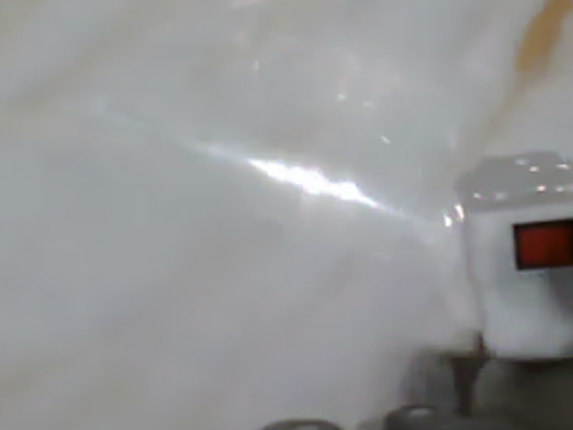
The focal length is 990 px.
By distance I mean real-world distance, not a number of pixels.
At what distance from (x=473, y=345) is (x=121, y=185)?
13.2 centimetres

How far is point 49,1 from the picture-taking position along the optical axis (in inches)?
14.02

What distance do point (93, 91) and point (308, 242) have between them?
0.301ft

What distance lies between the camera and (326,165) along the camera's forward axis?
340mm

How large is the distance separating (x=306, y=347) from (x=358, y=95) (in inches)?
3.45

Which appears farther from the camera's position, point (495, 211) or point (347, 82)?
point (347, 82)

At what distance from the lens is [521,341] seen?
0.878 feet

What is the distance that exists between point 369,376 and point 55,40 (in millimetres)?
159

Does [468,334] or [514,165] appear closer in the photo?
[514,165]

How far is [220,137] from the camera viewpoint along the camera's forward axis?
0.346m

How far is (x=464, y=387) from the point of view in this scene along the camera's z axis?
1.084ft

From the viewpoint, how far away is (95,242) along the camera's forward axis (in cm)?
35.1

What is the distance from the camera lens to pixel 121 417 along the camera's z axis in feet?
1.139

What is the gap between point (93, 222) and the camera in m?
0.351

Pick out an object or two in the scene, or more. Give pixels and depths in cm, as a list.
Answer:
- bulb (552, 393): 28.1 cm
- holder (541, 277): 26.0 cm

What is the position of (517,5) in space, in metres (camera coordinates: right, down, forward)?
(0.079, -0.072, 0.331)

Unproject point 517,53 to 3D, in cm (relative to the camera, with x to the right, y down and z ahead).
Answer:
(7.9, -5.5, 33.1)

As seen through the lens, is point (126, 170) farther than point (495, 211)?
Yes
